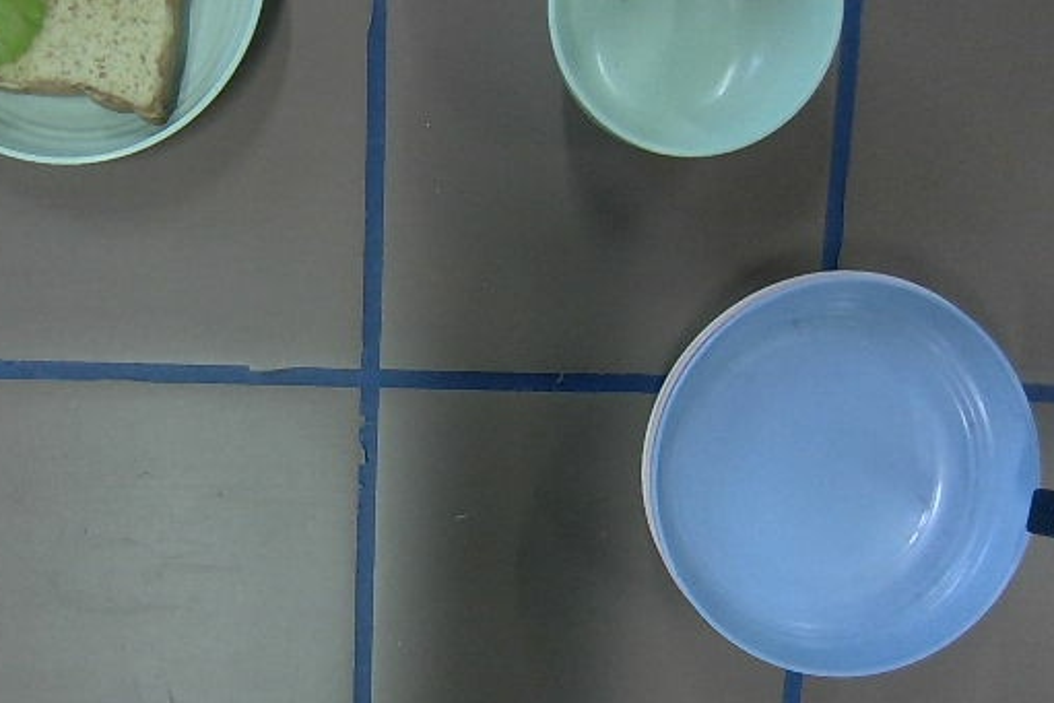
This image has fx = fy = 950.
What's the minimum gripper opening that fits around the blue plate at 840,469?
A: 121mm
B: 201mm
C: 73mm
B
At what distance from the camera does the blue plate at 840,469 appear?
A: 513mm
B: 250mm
A
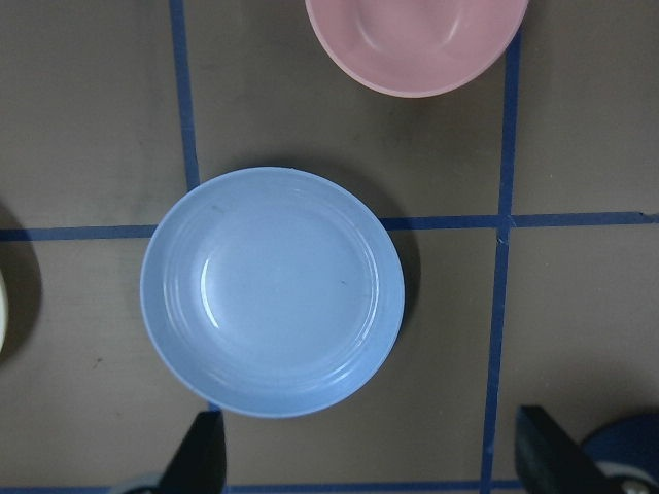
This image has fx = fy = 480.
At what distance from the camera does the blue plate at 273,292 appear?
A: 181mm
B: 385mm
B
